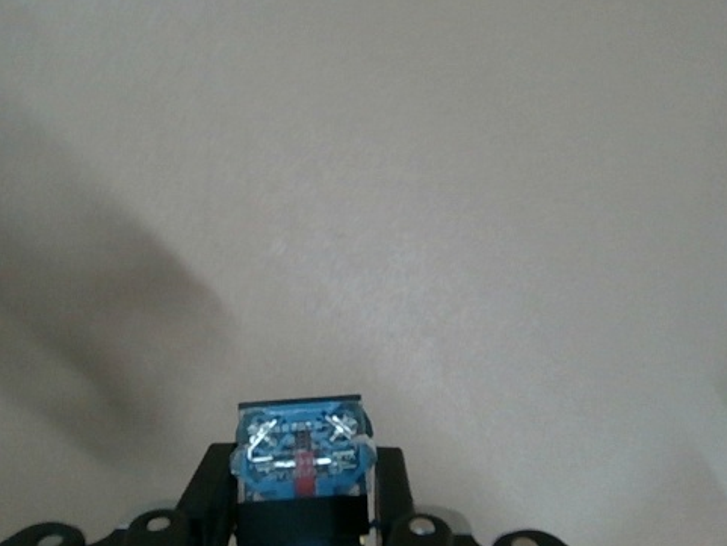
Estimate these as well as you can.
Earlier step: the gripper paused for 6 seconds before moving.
(1) depth of the surface at [389, 348]
Measure in cm. Round it. Spell it out.
Solution: twenty-six centimetres
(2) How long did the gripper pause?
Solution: 6 seconds
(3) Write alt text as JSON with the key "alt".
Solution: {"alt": "A black gripper with a clear blue part in front of a plain pale surface"}
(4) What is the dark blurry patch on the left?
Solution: A shadow
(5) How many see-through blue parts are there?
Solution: There is one see-through blue part.
(6) Guess how far the spot located at [304, 456] is from the lens. Measure in cm. Round it. Spell it out.
Solution: fifteen centimetres
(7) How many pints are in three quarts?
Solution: There are six pints in three quarts.
